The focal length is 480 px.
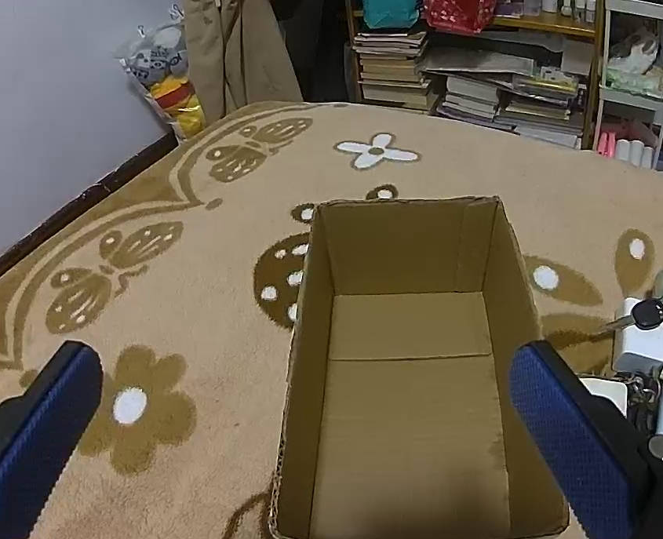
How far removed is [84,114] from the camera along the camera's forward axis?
3.969 feet

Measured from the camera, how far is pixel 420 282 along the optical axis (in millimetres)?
417

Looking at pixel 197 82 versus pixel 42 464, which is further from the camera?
pixel 197 82

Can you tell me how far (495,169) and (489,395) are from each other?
314 millimetres

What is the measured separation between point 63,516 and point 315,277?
274 millimetres

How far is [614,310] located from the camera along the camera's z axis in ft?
1.294

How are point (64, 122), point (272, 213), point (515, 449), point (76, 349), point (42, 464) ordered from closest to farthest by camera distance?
1. point (42, 464)
2. point (76, 349)
3. point (515, 449)
4. point (272, 213)
5. point (64, 122)

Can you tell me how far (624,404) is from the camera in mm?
312

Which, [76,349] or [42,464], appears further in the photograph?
[76,349]

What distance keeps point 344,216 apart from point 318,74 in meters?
1.183

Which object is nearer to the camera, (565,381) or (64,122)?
(565,381)

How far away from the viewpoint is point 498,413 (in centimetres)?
34.3

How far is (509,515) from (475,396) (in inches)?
3.97

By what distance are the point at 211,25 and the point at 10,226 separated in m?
0.796

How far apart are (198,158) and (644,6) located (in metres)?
1.009

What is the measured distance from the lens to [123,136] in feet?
4.409

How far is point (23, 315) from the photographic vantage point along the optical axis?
1.529ft

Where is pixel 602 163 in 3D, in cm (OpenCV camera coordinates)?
(35.9, -12.7, 55.5)

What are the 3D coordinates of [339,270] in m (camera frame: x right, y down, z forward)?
(0.007, 0.001, 0.414)

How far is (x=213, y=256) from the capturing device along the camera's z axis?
1.642ft

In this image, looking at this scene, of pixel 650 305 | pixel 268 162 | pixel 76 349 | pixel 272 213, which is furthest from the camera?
pixel 268 162

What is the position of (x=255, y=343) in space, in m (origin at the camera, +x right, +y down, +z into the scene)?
(-0.065, 0.064, 0.412)

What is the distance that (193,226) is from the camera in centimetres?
54.1
